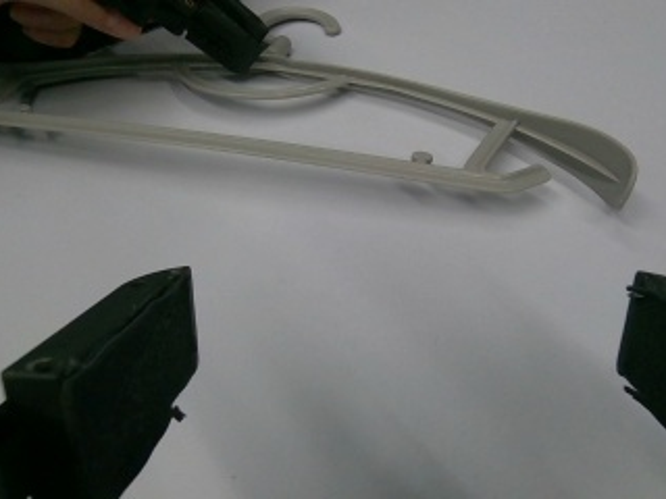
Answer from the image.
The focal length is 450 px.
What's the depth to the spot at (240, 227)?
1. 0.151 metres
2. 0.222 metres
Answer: 2. 0.222 metres
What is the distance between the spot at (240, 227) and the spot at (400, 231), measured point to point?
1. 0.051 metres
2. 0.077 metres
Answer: 2. 0.077 metres
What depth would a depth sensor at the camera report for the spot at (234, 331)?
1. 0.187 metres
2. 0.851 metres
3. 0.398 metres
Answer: 1. 0.187 metres
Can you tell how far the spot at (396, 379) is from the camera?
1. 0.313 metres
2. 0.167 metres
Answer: 2. 0.167 metres
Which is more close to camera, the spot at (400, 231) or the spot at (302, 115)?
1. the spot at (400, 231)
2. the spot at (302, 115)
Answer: 1. the spot at (400, 231)
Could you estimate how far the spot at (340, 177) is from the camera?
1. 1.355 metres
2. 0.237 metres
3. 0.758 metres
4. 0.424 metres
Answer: 2. 0.237 metres
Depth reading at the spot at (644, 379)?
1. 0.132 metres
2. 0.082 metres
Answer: 2. 0.082 metres
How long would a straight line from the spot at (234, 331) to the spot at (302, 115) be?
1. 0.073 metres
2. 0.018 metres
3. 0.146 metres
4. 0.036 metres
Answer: 3. 0.146 metres
